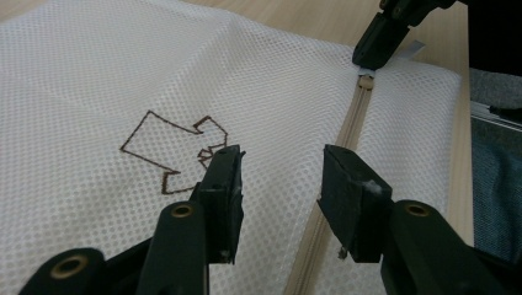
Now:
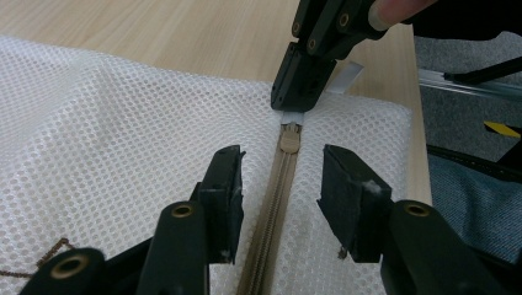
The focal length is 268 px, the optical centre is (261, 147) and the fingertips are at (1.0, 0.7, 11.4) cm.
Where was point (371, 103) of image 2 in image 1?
[429, 67]
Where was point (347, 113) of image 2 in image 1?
[410, 72]
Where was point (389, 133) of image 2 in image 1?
[442, 88]
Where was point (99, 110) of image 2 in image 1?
[225, 52]
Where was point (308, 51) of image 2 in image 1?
[393, 16]
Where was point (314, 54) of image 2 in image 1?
[398, 18]
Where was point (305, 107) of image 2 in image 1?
[379, 63]
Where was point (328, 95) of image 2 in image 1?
[395, 59]
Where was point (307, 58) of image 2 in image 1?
[390, 22]
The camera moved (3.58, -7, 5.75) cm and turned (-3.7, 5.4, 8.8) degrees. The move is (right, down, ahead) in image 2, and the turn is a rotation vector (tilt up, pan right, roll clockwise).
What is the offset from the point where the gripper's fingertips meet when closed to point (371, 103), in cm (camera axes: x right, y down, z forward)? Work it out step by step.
Same point in image 1: (429, 67)
Lens distortion: small
Corrected for the turn = (429, 67) rotated by (3.7, -5.4, -8.8) degrees = (384, 30)
Disparity in y = 30 − 103 = -73 px
Pixels from centre = 30 − 147 = -117 px
Depth = (focal length × move down − pixels from centre × move ahead) ÷ disparity = (268 × (-7) − (-117) × 5.75) ÷ (-73) = (-1876 − (-672.75)) ÷ (-73) = -1203.25 ÷ (-73) = 16.5 cm
Right of the camera = (x − centre x) × depth ÷ focal length = (371 − 261) × 16.5 ÷ 268 = 6.8 cm
Down from the camera = (y − centre y) × depth ÷ focal length = (103 − 147) × 16.5 ÷ 268 = -2.7 cm
From the fingertips = (right, down, depth) − fingertips = (6.8, -2.7, 16.5) − (1.0, 0.7, 11.4) = (5.8, -3.4, 5.1) cm
Between the fingers? no
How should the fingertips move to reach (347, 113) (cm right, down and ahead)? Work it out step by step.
Same point in image 1: (410, 72)
Lens distortion: small
Corrected for the turn = (410, 72) rotated by (3.7, -5.4, -8.8) degrees = (368, 37)
Disparity in y = 37 − 113 = -76 px
Pixels from centre = 37 − 147 = -110 px
Depth = (focal length × move down − pixels from centre × move ahead) ÷ disparity = (268 × (-7) − (-110) × 5.75) ÷ (-76) = (-1876 − (-632.5)) ÷ (-76) = -1243.5 ÷ (-76) = 16.4 cm
Right of the camera = (x − centre x) × depth ÷ focal length = (347 − 261) × 16.4 ÷ 268 = 5.3 cm
Down from the camera = (y − centre y) × depth ÷ focal length = (113 − 147) × 16.4 ÷ 268 = -2.1 cm
From the fingertips = (right, down, depth) − fingertips = (5.3, -2.1, 16.4) − (1.0, 0.7, 11.4) = (4.3, -2.8, 5.0) cm
Between the fingers? no
